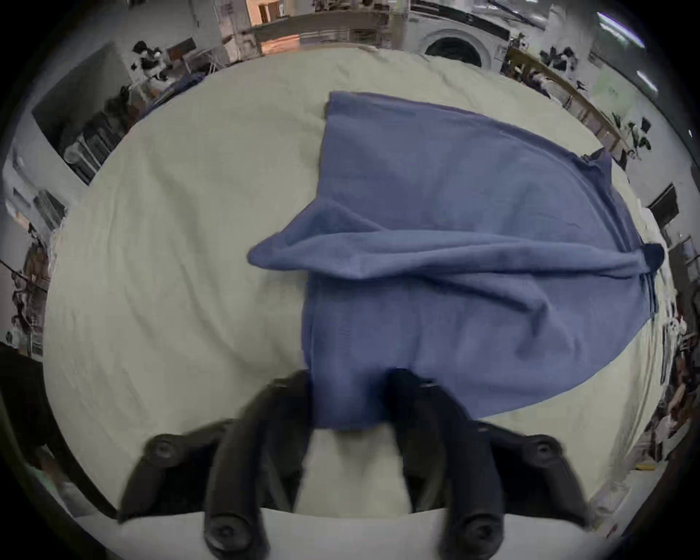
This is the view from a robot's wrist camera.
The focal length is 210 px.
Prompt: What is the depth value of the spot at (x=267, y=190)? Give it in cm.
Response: 14.1 cm

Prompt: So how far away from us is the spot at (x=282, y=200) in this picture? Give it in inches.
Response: 5.4 in

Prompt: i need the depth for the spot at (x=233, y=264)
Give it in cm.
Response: 12.6 cm

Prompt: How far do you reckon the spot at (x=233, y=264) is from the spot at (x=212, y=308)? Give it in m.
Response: 0.034 m

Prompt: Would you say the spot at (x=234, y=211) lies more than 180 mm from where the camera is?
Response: no

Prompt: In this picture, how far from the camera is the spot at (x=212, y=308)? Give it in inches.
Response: 4.7 in

